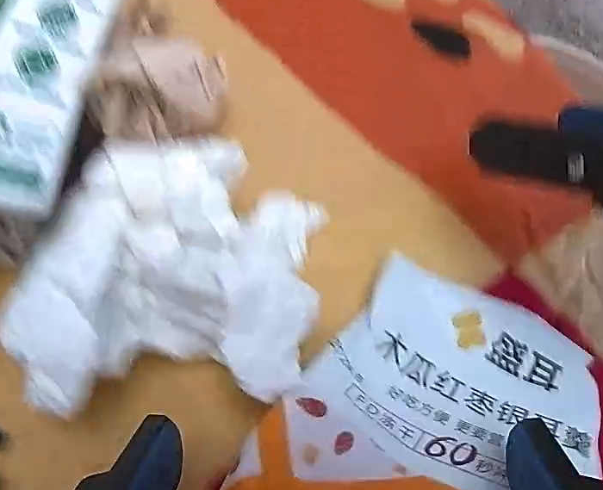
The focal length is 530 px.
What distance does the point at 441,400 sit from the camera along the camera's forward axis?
0.144 meters

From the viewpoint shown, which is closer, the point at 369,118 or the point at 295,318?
the point at 295,318

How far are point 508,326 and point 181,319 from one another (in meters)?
0.104

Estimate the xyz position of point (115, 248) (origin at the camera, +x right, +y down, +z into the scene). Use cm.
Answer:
(-4.5, 0.0, 12.2)

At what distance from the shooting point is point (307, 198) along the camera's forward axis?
0.176 m

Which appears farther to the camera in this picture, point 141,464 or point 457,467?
point 457,467

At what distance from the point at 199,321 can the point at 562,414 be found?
0.115 m

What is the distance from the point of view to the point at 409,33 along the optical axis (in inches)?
9.34

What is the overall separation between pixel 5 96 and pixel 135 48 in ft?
0.137

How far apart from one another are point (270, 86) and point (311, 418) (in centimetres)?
12.5

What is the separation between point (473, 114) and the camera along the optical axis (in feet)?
0.716

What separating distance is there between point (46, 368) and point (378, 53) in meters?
0.184

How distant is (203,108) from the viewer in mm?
149

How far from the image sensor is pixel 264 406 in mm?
139

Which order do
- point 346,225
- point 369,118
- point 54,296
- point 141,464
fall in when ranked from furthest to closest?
point 369,118 > point 346,225 > point 54,296 > point 141,464

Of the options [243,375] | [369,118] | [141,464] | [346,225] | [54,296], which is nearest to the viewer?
[141,464]

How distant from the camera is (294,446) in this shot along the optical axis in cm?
13.0

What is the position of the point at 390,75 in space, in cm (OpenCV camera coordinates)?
(3.7, -7.3, 21.7)

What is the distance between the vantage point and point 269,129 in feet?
0.614

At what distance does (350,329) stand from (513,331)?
0.185 feet

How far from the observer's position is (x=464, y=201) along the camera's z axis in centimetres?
19.1

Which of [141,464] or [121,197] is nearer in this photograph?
[141,464]

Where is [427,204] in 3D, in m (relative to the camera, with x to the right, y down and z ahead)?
(0.045, -0.015, 0.186)
